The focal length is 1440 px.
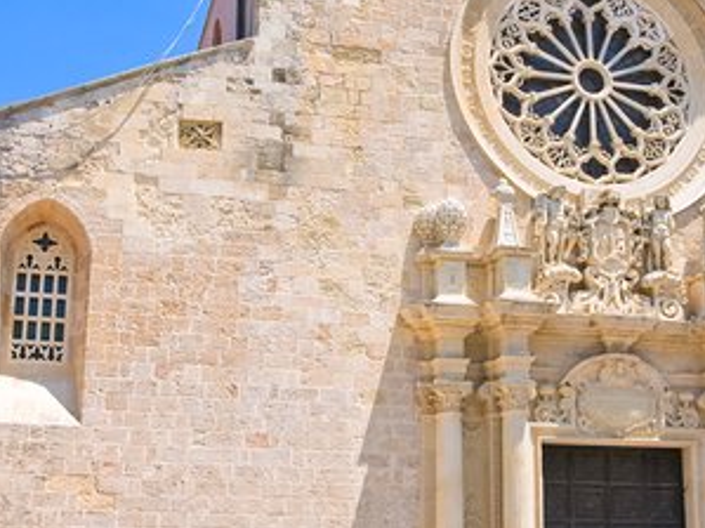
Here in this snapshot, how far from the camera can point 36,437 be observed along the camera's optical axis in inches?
551

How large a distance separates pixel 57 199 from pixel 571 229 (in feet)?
18.4

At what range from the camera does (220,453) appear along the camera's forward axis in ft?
47.6

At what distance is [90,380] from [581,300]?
5.37 m

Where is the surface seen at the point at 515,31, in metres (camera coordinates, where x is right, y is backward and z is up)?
(1.96, -17.22, 2.79)

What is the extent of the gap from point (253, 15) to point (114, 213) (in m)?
2.87

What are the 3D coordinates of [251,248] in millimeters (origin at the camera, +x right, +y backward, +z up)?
(-1057, -15178, 161)

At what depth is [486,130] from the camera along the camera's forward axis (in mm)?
16559

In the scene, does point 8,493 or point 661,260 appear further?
point 661,260

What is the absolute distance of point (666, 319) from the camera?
16022 mm

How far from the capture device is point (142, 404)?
1439cm

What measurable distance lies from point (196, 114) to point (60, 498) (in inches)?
168

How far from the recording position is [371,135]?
16001 mm

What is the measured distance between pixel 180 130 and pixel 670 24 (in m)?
6.54

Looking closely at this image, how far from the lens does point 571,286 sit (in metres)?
15.9

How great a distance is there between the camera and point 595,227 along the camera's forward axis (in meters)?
16.1

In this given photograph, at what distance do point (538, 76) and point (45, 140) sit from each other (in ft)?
19.5

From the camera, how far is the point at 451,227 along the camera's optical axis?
51.3 feet

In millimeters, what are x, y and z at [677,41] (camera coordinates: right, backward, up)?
(4076, -17803, 2794)
